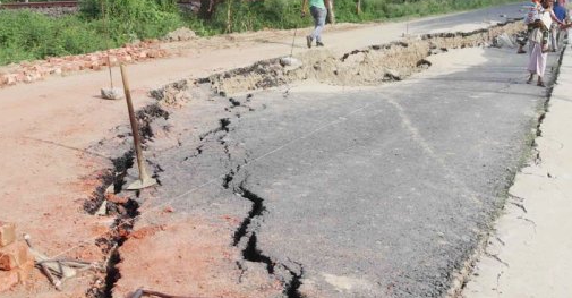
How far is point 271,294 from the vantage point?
3422 millimetres

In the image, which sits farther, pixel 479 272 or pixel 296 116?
pixel 296 116

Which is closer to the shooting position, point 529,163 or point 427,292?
point 427,292

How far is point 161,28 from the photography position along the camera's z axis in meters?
16.1

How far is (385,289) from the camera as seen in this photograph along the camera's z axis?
3488 millimetres

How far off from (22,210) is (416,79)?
7869mm

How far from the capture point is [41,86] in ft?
29.1

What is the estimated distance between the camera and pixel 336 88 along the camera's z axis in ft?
31.5

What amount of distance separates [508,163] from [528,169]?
21 cm

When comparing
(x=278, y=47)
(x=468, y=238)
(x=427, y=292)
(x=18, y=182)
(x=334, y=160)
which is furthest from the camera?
(x=278, y=47)

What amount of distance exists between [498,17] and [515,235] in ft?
79.5

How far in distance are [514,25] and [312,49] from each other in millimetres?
12685

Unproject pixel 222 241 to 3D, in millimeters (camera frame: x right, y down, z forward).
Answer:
(-419, 612, 4043)

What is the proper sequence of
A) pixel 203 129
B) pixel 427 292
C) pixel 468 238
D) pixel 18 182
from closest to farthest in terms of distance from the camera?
pixel 427 292 → pixel 468 238 → pixel 18 182 → pixel 203 129

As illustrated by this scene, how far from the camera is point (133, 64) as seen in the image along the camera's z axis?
36.3ft

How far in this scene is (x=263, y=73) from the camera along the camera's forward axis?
1023 cm

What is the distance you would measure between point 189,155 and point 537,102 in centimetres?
540

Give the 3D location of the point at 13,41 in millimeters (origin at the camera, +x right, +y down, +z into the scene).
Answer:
(-5868, -2316, 13024)

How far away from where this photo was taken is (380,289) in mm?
3483

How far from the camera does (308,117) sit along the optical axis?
7.54 m

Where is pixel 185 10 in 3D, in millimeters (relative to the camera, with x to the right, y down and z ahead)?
(-3228, -4429, 19322)

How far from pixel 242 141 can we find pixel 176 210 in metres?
1.99

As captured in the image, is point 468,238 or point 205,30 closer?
point 468,238
